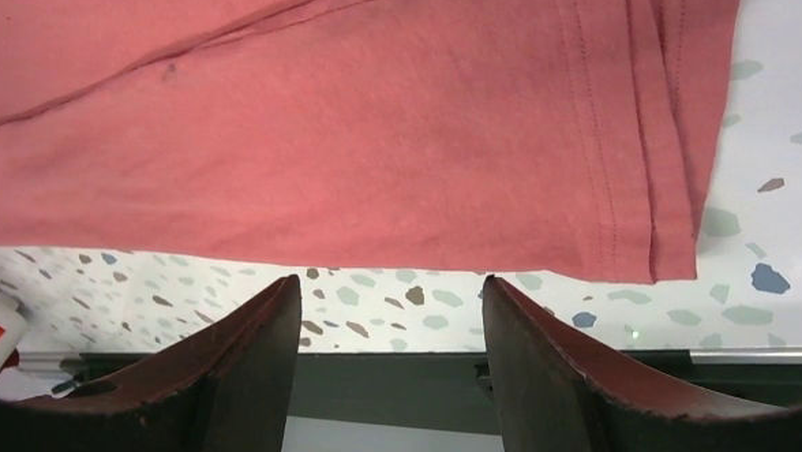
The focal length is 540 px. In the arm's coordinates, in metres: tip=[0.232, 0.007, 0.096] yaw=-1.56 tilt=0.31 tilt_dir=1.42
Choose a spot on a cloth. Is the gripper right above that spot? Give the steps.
Cloth: pixel (461, 75)
Going straight down, the gripper lands at: (461, 105)
Offset right in the image ≈ -0.001 m
Offset up in the image ≈ 0.014 m
Image right, in the arm's axes = (cos(yaw), sin(yaw)) = (cos(-1.56), sin(-1.56)) = (0.011, -1.000)
Image up, in the arm's axes = (-sin(yaw), cos(yaw)) = (1.000, 0.011)
Move = offset right × image right + offset up × image up = -0.001 × (0.011, -1.000) + 0.014 × (1.000, 0.011) = (0.014, 0.001) m
Target = tip + move = (0.232, 0.007) + (0.014, 0.001) = (0.246, 0.008) m
Length of the move = √(0.014² + 0.001²) = 0.014 m
Lined up (within 0.02 m)? 0.014 < 0.02, so yes
